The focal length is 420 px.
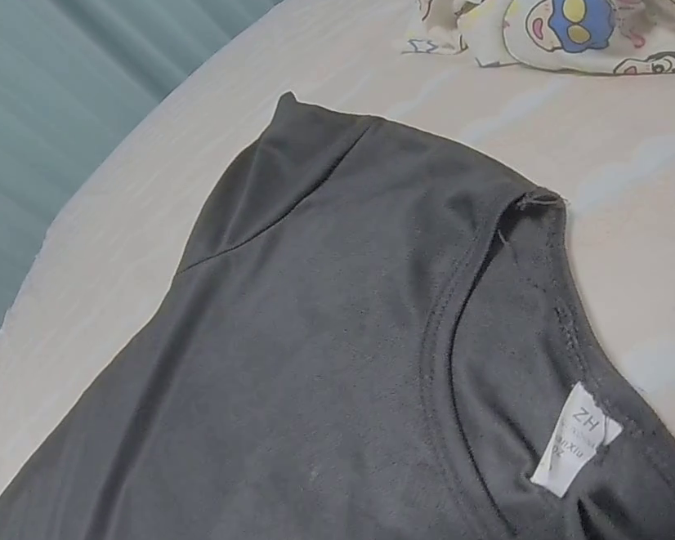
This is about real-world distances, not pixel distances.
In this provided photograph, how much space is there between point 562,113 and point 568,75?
3.5cm

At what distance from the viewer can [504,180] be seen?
17.0 centimetres

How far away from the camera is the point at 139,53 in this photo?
1349 mm

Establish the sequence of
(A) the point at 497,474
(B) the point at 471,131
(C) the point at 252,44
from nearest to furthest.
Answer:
(A) the point at 497,474
(B) the point at 471,131
(C) the point at 252,44

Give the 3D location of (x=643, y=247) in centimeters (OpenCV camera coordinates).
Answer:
(10.6, -1.3, 12.7)

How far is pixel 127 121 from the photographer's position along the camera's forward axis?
4.871 feet

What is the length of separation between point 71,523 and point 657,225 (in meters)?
0.384

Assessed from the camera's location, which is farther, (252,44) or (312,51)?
(252,44)

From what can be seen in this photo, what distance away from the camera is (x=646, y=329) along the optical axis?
11.0cm

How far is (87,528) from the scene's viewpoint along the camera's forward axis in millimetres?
225

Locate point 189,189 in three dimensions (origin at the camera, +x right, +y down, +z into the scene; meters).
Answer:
(-0.155, -0.086, 0.453)

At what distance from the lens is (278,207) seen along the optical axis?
0.908 ft

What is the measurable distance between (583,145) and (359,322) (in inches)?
5.01

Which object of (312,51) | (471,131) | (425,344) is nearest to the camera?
(425,344)

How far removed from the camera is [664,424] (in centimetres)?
8.9

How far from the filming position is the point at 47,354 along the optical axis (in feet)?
1.689

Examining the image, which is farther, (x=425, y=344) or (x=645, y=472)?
(x=425, y=344)

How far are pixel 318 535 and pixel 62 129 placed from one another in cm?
179.0

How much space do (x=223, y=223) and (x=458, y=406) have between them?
9.01 inches

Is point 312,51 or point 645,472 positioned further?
point 312,51

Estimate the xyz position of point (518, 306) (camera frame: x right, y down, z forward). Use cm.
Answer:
(6.2, 1.1, 13.8)

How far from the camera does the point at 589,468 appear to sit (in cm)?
9.3

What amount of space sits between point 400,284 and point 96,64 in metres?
1.604
